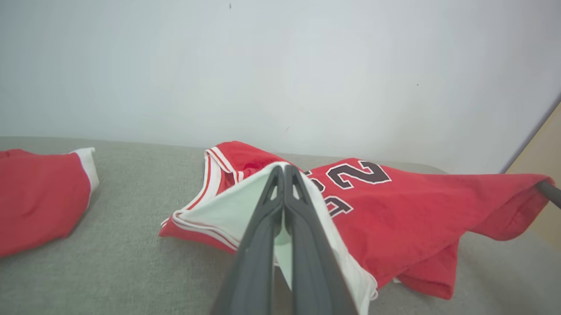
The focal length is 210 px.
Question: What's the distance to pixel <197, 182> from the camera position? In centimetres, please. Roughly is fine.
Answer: Somewhere near 29 cm.

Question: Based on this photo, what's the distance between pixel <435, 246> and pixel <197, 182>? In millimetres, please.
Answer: About 294 mm, straight-line.

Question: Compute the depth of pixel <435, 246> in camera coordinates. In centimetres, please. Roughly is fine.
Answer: Depth: 22 cm.

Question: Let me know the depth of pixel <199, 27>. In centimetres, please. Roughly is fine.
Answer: Close to 42 cm.

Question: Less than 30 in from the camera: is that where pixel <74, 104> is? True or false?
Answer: true

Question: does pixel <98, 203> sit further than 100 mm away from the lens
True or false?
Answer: true

